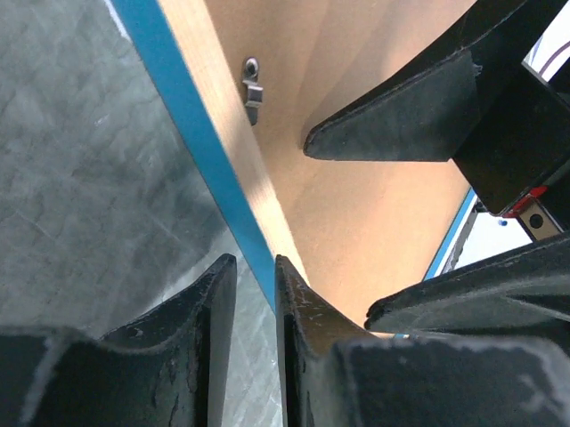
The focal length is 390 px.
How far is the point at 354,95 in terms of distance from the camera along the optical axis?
0.195 meters

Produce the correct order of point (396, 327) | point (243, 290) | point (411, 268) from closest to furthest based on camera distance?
point (396, 327)
point (243, 290)
point (411, 268)

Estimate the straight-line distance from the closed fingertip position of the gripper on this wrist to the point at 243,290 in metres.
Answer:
0.037

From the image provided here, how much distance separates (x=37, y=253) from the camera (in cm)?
10.3

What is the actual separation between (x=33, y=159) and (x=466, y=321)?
0.130 metres

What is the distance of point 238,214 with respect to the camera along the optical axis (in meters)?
0.152

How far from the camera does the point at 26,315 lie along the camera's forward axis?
0.341 feet

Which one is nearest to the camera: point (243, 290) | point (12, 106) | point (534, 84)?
point (12, 106)

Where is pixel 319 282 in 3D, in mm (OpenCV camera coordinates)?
(19, 38, 215)

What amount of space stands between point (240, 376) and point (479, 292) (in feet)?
0.443

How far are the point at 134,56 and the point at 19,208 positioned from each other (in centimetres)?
5.4

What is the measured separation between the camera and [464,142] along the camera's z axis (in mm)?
180

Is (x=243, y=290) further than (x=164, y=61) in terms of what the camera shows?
Yes

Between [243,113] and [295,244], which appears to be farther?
[295,244]

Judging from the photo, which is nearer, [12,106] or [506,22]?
[12,106]

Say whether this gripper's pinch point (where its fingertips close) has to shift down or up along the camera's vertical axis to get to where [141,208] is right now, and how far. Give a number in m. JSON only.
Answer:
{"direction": "up", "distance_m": 0.020}

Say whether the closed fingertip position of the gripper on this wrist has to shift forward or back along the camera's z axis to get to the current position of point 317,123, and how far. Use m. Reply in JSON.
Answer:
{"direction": "forward", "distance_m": 0.026}

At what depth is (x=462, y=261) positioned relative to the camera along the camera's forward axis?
1.894 feet

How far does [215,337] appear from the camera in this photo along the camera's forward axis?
9.4 cm

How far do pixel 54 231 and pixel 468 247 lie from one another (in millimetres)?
604

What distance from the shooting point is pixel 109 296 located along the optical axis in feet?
0.407

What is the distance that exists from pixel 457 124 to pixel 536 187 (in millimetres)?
40

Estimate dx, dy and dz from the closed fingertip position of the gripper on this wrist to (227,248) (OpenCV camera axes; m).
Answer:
(-0.013, -0.003, 0.016)

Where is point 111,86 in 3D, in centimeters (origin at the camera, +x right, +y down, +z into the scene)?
(-5.0, -3.7, 10.8)

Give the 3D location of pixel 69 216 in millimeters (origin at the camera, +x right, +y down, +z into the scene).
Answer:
(-62, 1, 107)

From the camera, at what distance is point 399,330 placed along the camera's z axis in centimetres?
11.8

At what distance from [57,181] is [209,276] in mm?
50
